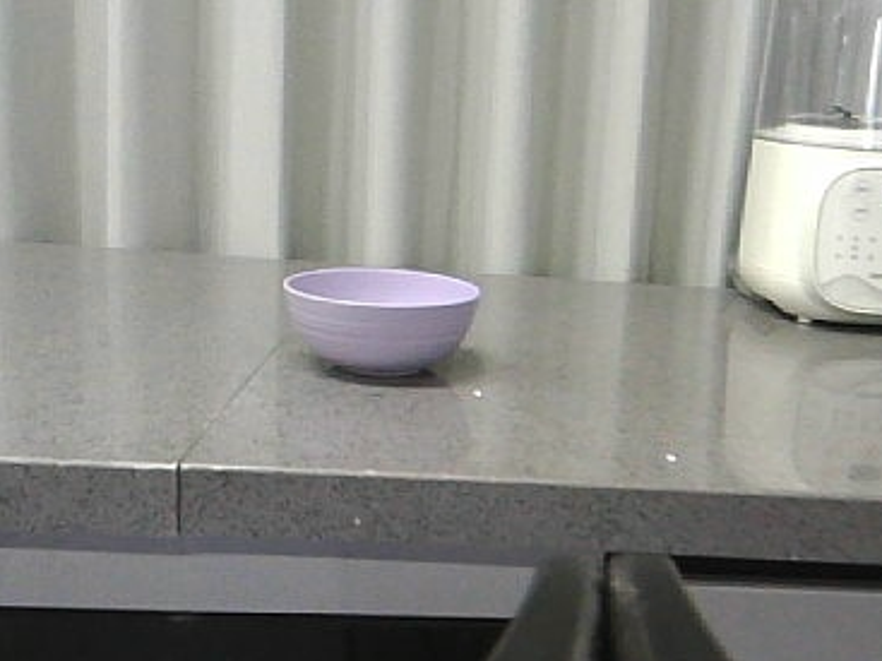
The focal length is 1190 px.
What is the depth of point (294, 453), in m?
0.654
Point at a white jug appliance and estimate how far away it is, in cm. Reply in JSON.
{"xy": [859, 231], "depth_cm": 105.9}
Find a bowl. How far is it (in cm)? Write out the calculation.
Pixel: (366, 320)
Edges: (291, 322), (469, 322)
Apparent size = 469 - 291 = 178 px
True size: about 11.7 cm
Depth = focal length * true size / apparent size = 1190 * 11.7 / 178 = 78.2 cm
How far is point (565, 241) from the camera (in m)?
1.298
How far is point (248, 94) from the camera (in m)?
1.205
